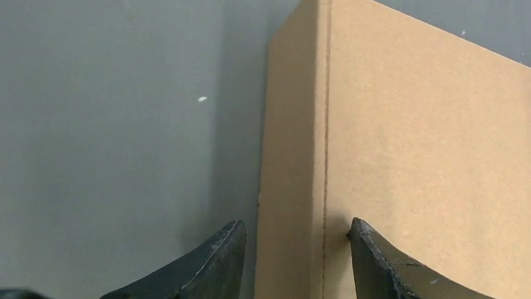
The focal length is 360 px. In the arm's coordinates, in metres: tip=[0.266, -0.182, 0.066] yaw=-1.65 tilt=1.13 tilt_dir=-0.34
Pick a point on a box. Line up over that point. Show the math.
Box: at (401, 126)
Where the gripper would land: (247, 235)
Error right in the picture ≈ 0.053 m
Error up in the picture ≈ 0.050 m
Picture right, in the arm's axes = (cos(yaw), sin(yaw)) = (cos(-1.65), sin(-1.65)) = (-0.079, -0.997)
Picture up, in the arm's axes = (-sin(yaw), cos(yaw)) = (0.997, -0.079)
Move = error right * picture right + error up * picture up = 0.053 * (-0.079, -0.997) + 0.050 * (0.997, -0.079) = (0.046, -0.057) m
Target = tip + move = (0.266, -0.182) + (0.046, -0.057) = (0.312, -0.239) m
Distance to move = sqrt(0.046^2 + (-0.057)^2) = 0.073 m
Lined up already (within 0.02 m)? 0.073 >= 0.02, so no
